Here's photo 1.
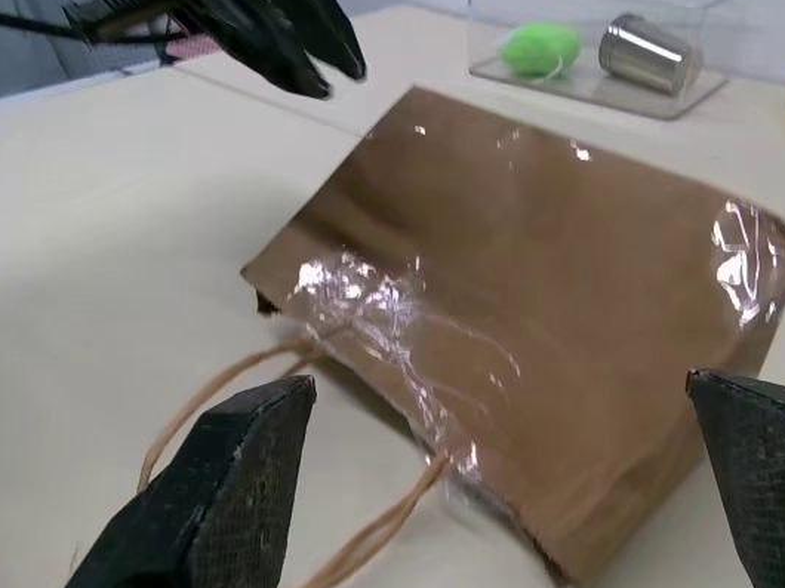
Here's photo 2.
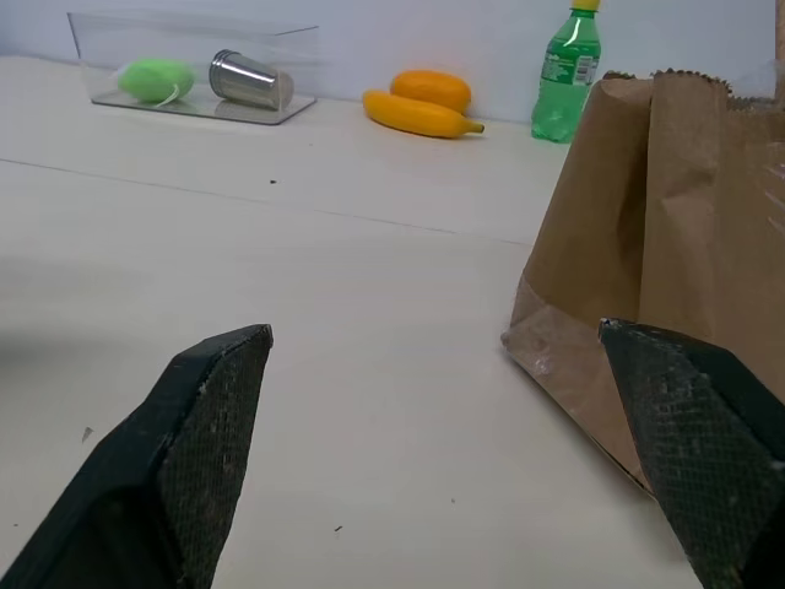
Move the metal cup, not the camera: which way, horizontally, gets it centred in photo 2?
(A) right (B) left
(A)
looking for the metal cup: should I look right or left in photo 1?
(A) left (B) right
(B)
